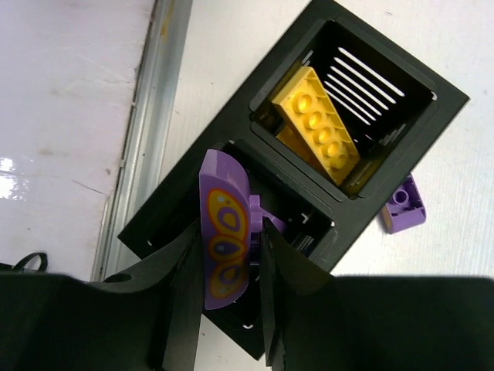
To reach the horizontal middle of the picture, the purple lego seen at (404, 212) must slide left.
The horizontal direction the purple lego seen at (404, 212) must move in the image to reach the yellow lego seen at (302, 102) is left.
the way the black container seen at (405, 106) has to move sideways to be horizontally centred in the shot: left.
